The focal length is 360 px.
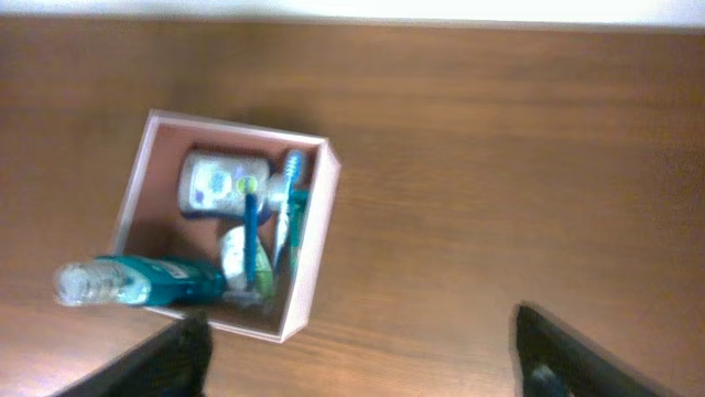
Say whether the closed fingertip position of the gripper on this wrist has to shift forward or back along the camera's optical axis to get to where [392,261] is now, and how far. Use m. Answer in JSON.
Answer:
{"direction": "forward", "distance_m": 0.314}

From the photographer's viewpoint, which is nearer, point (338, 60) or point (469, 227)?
point (469, 227)

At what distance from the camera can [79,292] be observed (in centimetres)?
26.1

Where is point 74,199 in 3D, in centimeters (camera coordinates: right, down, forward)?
(-37.1, 0.2, 47.7)

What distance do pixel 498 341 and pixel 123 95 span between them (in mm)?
575

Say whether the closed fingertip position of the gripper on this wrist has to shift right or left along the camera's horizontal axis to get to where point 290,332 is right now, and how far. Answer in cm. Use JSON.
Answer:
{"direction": "left", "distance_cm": 5.7}

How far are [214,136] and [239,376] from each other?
0.902 feet

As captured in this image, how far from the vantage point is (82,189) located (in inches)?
18.86

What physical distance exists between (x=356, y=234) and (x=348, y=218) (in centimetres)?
2.1

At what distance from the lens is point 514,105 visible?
0.426 m

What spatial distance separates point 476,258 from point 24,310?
56.7 cm

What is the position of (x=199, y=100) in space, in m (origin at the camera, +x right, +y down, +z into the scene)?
(-0.203, -0.130, 0.482)

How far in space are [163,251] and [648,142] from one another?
576mm

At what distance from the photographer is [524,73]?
0.432 m

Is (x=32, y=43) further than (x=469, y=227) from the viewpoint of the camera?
Yes

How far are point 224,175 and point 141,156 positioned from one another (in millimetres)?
85

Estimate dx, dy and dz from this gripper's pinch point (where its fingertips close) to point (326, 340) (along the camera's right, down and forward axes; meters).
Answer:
(-0.026, 0.126, 0.307)

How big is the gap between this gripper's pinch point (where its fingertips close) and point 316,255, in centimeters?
30.6

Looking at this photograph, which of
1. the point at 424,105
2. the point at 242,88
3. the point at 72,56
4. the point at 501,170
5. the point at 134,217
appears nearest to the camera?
the point at 134,217

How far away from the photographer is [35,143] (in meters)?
0.503

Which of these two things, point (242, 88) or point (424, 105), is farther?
point (242, 88)

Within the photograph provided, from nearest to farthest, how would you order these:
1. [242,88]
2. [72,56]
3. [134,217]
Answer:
[134,217] → [242,88] → [72,56]

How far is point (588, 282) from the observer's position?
0.378 meters

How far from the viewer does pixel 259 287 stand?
1.234 feet

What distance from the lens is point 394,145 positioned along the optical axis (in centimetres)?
43.6

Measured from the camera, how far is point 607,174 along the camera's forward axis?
39.7 centimetres

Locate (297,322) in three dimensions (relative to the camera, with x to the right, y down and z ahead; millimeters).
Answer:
(-53, 129, 368)
